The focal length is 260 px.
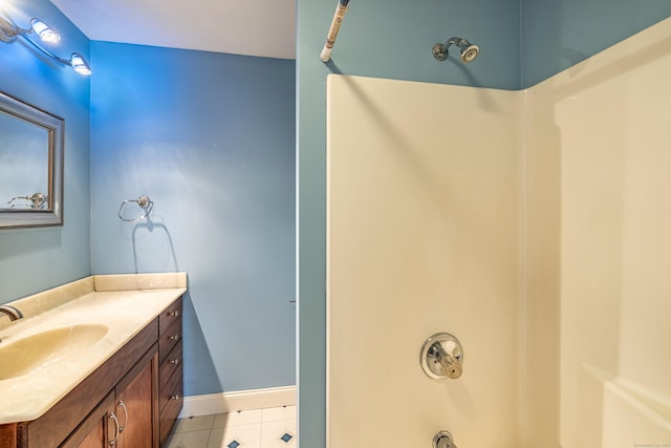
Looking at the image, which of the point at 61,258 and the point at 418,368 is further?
the point at 61,258

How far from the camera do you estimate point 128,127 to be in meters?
1.76

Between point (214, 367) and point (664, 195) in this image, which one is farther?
point (214, 367)

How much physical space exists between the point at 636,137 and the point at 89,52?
278 centimetres

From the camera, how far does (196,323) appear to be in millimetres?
1870

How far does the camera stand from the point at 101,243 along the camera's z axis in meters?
1.75

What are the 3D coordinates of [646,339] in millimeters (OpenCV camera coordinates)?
(819, 304, 691)

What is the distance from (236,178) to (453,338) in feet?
5.46

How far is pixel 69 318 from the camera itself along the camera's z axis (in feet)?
4.11

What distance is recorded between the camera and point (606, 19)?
768 mm

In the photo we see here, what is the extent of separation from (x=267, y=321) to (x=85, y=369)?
46.8 inches

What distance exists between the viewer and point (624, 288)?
2.43 ft

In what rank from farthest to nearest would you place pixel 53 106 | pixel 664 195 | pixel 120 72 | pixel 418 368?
pixel 120 72, pixel 53 106, pixel 418 368, pixel 664 195

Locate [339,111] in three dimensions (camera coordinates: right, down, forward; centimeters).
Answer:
(1, -37, 86)

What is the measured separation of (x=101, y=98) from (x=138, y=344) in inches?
63.8

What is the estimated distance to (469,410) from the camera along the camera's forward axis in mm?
944

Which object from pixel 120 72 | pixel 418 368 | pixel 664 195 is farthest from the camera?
pixel 120 72

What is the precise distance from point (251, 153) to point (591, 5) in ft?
5.89

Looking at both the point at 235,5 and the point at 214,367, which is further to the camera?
the point at 214,367

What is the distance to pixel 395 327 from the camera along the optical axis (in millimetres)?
895

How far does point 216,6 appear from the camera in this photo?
1.46 metres

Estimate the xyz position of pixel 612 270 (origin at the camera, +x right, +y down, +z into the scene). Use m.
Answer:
(0.81, 0.13, 0.77)

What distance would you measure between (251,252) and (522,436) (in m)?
1.73
